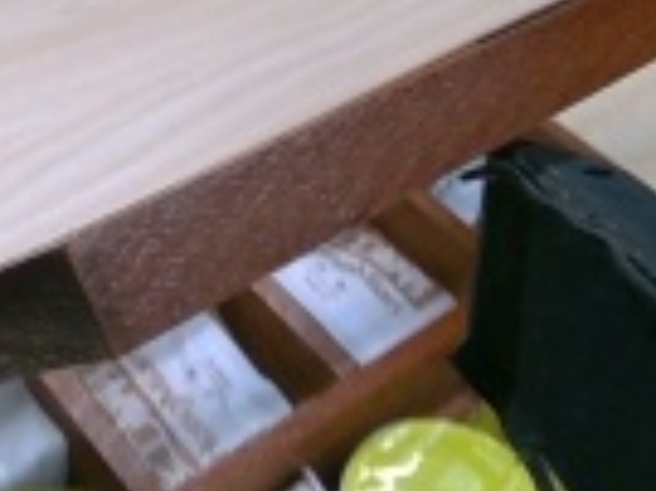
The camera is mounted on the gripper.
Is it the point at (614, 337) or the point at (31, 230) that's closer to the camera?
the point at (614, 337)

need distance the point at (31, 230) to the point at (405, 2)
(in mm)
223 millimeters

Tell me if the point at (259, 294) is beyond 570 millimeters from the camera. Write 1 for yes and 0 for no.
0

Pick the farther one: the point at (405, 2) or the point at (274, 430).
the point at (405, 2)

Given 150 millimeters, is the point at (153, 435) nearer the camera than that? Write 1 for yes and 0 for no.
0

